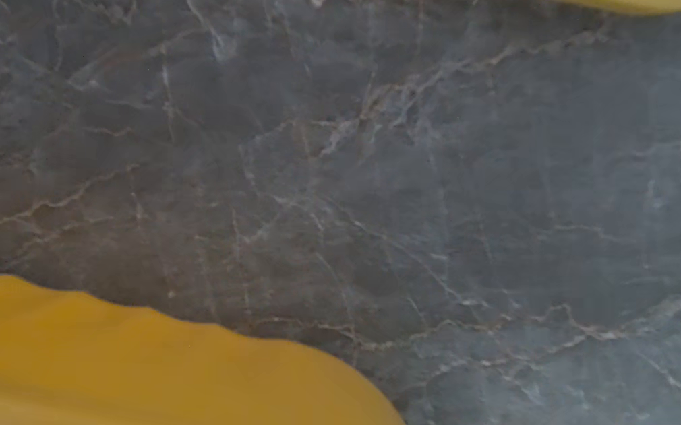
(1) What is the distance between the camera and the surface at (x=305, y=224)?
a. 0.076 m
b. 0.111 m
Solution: b
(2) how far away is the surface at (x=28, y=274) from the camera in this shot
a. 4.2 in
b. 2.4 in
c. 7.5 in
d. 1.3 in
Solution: a
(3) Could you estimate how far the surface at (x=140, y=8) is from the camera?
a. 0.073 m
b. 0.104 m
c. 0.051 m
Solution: b
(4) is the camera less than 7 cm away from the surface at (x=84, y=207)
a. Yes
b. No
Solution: b
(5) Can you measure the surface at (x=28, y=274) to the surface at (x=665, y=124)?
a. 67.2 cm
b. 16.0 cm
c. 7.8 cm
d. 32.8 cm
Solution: b
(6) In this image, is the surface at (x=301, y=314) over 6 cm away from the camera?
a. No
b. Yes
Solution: b
